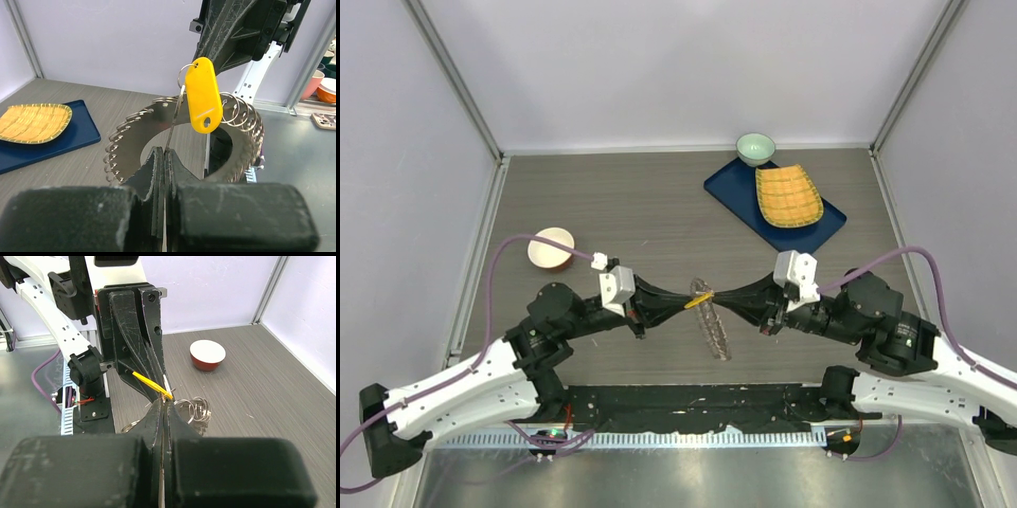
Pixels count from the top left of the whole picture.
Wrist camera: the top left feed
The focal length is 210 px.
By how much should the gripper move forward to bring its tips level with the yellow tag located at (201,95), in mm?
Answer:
10 mm
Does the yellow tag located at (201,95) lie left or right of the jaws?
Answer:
right
